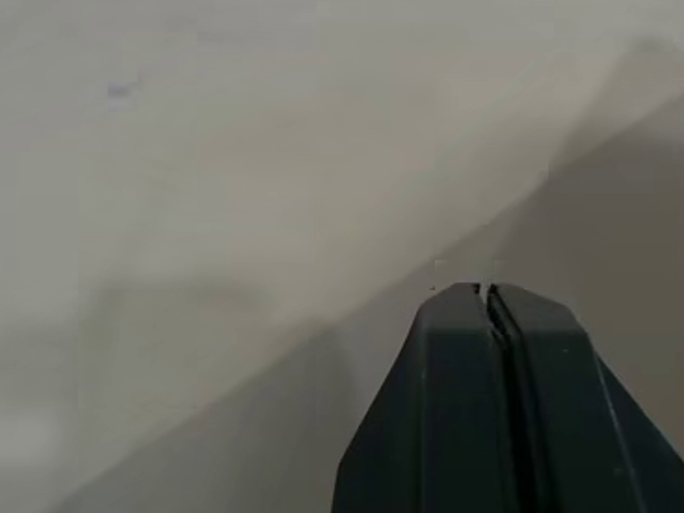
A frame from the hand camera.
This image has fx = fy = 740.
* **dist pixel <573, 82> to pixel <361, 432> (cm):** 27.1
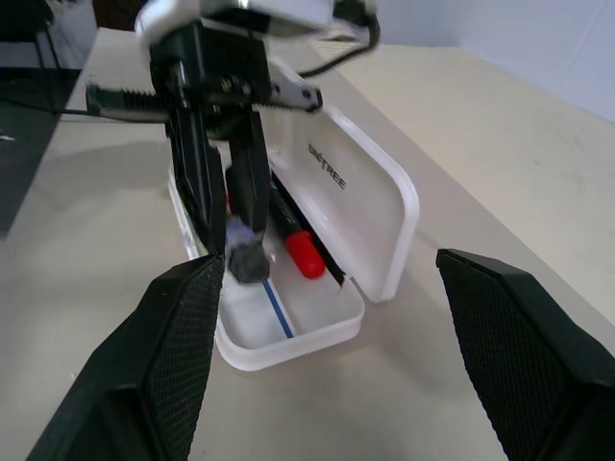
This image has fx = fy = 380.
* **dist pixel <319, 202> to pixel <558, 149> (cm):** 39.3
